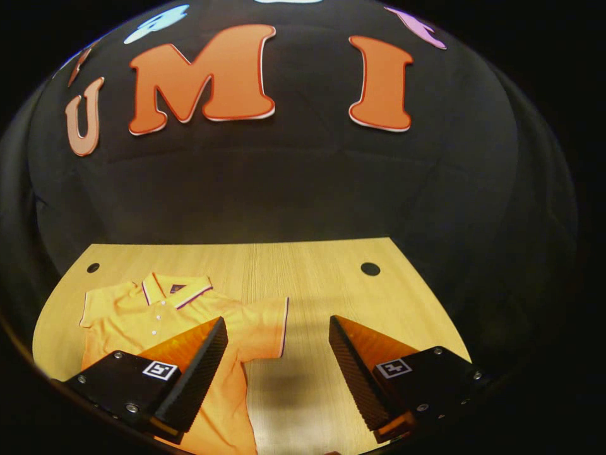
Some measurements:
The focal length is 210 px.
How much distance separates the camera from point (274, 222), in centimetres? Approximately 54.6cm.
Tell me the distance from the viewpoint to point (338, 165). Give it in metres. Approximately 0.459m.
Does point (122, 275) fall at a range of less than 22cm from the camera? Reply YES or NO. NO.
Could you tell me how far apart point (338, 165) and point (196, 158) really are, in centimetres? Approximately 33.4cm.
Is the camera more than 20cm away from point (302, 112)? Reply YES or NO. YES.
